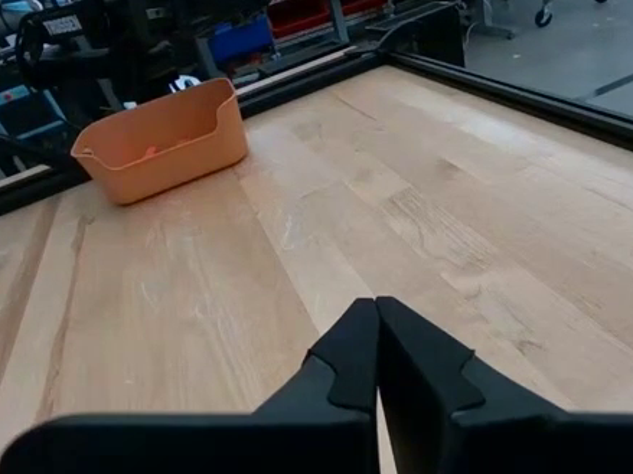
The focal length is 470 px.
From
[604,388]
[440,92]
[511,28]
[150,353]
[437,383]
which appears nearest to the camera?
[437,383]

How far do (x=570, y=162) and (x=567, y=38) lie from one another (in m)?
3.16

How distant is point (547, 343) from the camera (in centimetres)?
25.4

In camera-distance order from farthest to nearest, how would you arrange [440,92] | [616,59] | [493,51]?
[493,51] → [616,59] → [440,92]

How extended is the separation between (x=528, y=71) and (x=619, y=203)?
275.4cm

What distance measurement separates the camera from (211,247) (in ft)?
1.46

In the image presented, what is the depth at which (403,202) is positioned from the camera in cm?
40.9

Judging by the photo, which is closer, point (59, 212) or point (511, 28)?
point (59, 212)

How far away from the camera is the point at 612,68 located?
7.889 ft

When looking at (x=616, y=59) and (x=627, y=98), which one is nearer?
(x=627, y=98)

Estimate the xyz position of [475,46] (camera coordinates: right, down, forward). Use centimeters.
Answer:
(115.1, -137.9, 331.9)

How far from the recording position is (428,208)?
0.39 metres

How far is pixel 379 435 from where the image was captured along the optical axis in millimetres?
240

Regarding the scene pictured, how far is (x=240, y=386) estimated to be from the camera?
29.4cm

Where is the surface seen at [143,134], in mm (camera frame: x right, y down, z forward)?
(-237, -141, 648)

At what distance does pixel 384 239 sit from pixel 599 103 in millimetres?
2285

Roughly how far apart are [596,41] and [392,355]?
3423mm

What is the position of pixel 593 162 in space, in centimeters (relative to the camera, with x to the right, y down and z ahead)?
(23.0, -6.2, 37.7)

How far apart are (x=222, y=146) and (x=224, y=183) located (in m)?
0.05

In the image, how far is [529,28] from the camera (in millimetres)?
3292

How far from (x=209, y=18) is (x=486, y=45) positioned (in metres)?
3.27

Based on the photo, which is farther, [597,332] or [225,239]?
[225,239]

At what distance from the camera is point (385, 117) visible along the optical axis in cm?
57.7
